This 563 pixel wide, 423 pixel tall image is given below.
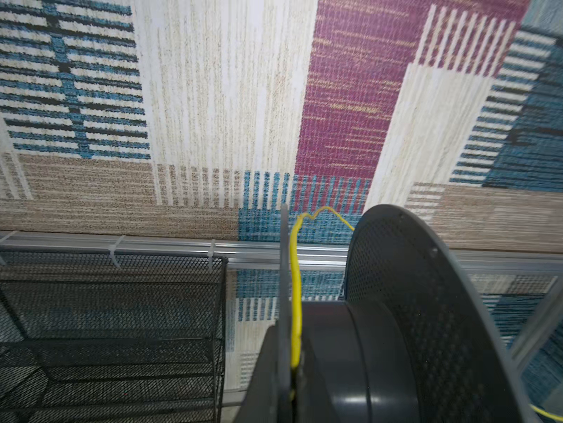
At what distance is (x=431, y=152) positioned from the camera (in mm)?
370

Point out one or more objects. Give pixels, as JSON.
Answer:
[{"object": "spool", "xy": [334, 366]}]

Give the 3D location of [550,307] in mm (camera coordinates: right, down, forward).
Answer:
(679, 224, 579)

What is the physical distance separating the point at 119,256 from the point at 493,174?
0.616 metres

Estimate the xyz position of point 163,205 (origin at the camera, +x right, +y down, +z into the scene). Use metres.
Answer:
(-0.177, -0.009, 0.364)

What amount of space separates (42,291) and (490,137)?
2.467 ft

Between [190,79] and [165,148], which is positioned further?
[165,148]

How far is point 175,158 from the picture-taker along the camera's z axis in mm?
332

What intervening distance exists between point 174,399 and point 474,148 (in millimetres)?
483

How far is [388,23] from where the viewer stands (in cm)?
27.9

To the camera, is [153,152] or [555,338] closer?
[153,152]

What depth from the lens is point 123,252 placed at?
1.125 feet

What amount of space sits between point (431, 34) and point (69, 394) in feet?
2.703

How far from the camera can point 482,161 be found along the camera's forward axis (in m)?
0.387

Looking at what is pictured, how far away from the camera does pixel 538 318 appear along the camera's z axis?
0.602 meters

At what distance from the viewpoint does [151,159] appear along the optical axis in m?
0.329

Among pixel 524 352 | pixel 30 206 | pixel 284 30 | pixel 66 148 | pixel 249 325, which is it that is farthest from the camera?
pixel 524 352

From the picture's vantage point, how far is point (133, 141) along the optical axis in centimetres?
31.6
